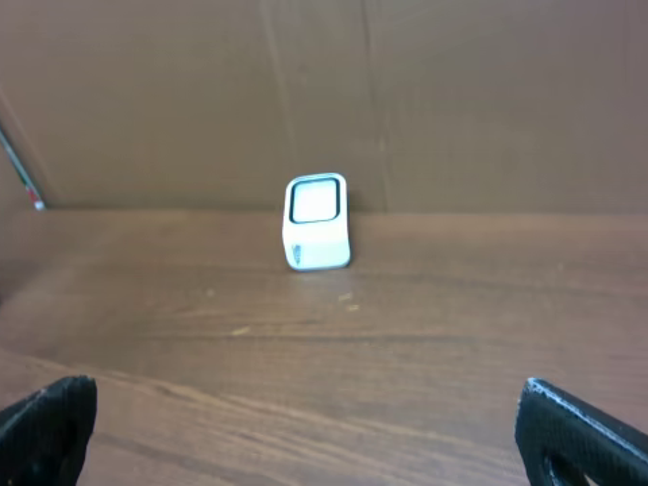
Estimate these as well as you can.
Q: Is the spot at x=165, y=69 more in the foreground than the spot at x=181, y=169? Return JSON.
A: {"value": true}
Q: Quick one: depth of the spot at x=126, y=231? Report lengths in mm. No need to be exact. Return JSON.
A: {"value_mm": 821}
Q: Depth to the spot at x=19, y=362, please. Report lengths in mm. No need to be exact. Return JSON.
A: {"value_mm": 558}
Q: Estimate how far from the lens the spot at x=566, y=413 is. Report lengths in mm. No need to be exact. Return JSON.
A: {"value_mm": 79}
Q: Okay, the spot at x=490, y=375 versus the spot at x=91, y=39: which one's closer to the camera? Return JSON.
A: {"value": "spot at x=490, y=375"}
Q: how far the spot at x=490, y=375 from the spot at x=566, y=413
Report lengths in mm. No need to be exact. Return JSON.
A: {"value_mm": 385}
